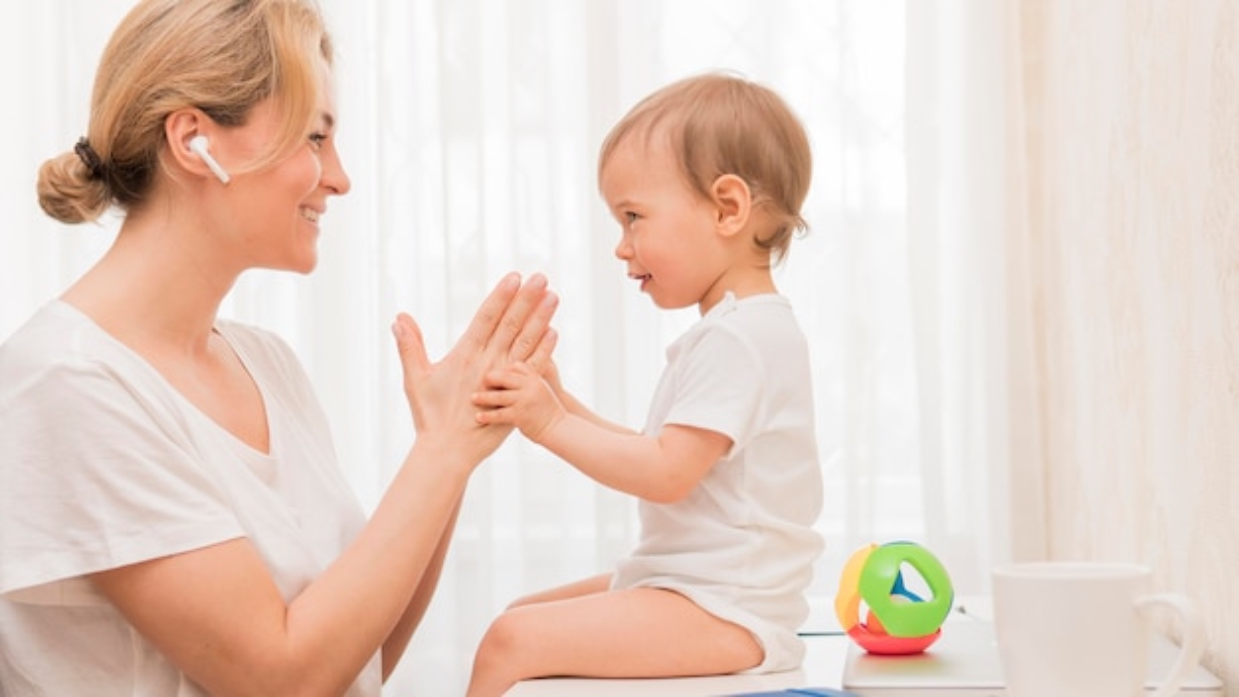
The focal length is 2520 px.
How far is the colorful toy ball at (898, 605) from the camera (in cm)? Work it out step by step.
Endpoints: (835, 598), (954, 598)
Actual span ≈ 9.2 cm
Span in the image = 954 - 835 = 119 px
Distance from the camera = focal length · actual span / span in the image = 2520 · 9.2 / 119 = 194.8 cm
